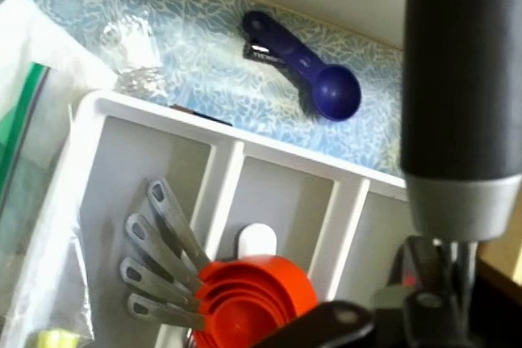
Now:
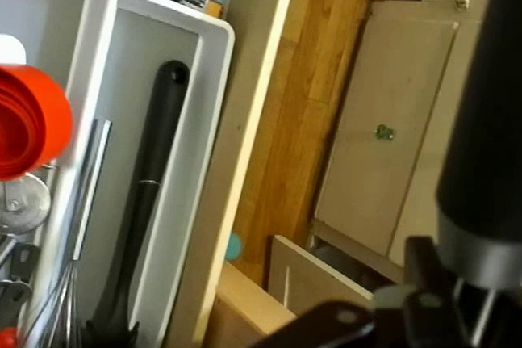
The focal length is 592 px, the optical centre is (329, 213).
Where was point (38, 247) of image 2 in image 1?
out of view
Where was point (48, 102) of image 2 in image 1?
[298, 298]
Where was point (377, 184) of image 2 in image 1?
out of view
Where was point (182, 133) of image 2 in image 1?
hidden
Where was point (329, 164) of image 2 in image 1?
out of view
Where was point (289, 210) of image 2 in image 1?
out of view
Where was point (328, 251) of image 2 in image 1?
out of view
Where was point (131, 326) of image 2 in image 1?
out of view
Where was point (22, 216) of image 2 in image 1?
out of view
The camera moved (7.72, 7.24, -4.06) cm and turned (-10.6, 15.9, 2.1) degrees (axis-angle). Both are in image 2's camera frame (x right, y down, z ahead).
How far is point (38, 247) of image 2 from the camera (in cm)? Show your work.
Same point in image 1: out of view, so can't triangulate
Depth ≈ 54.6 cm
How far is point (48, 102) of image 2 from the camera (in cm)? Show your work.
Same point in image 1: (298, 298)
Lens distortion: small
With the camera's turn undone = (298, 298) rotated by (10.6, -15.9, -2.1) degrees = (128, 193)
Parallax in y = 193 − 102 = 91 px
Pixels from centre = 193 − 213 = -20 px
Depth = (focal length × move down − pixels from centre × move ahead) ÷ parallax = (592 × 7.24 − (-20) × (-4.06)) ÷ 91 = (4286.08 − 81.2) ÷ 91 = 4204.88 ÷ 91 = 46.2 cm
